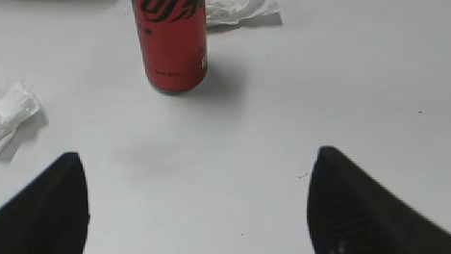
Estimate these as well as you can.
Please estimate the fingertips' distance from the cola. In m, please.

0.220 m in a straight line.

